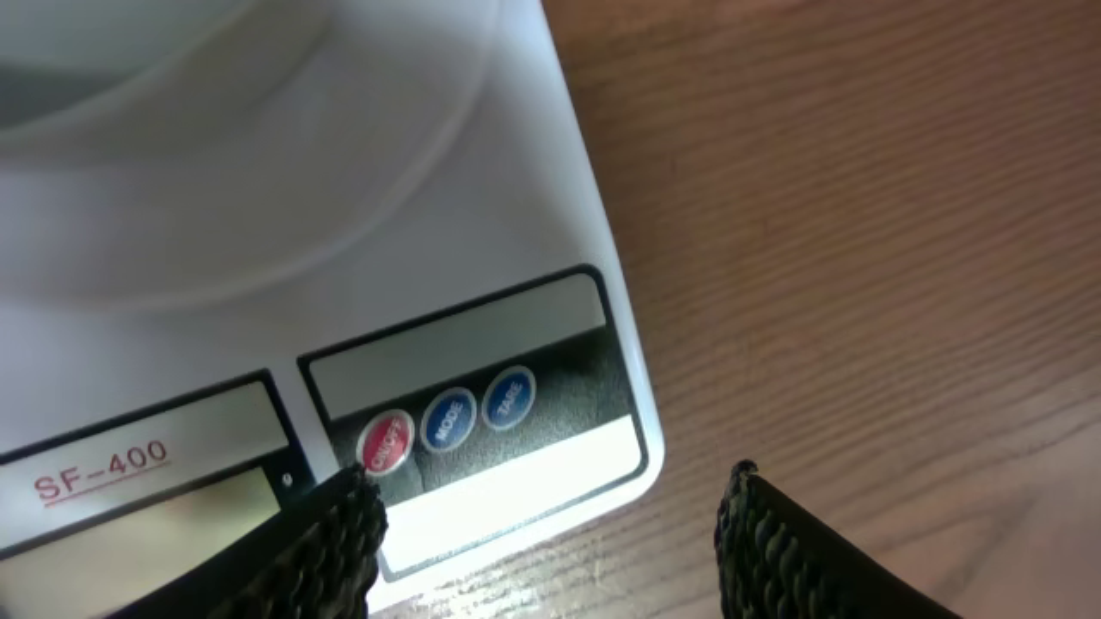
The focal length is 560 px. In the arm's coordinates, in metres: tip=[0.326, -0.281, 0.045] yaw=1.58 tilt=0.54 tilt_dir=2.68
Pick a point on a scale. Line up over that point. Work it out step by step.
Scale: pixel (516, 155)
Where the gripper would land: (511, 458)
Error right in the image ≈ 0.000 m
Error up in the image ≈ 0.067 m
Image right, in the arm's axes = (cos(yaw), sin(yaw)) = (cos(1.58), sin(1.58)) = (-0.009, 1.000)
Image up, in the arm's axes = (-sin(yaw), cos(yaw)) = (-1.000, -0.009)
Move = error right · image right + error up · image up = 0.000 · (-0.009, 1.000) + 0.067 · (-1.000, -0.009) = (-0.067, -0.001) m
Goal = tip + move = (0.326, -0.281) + (-0.067, -0.001) = (0.259, -0.282) m
Distance to move = √((-0.067)² + (-0.001)²) = 0.067 m
Lined up already (within 0.02 m)? 0.067 ≥ 0.02, so no
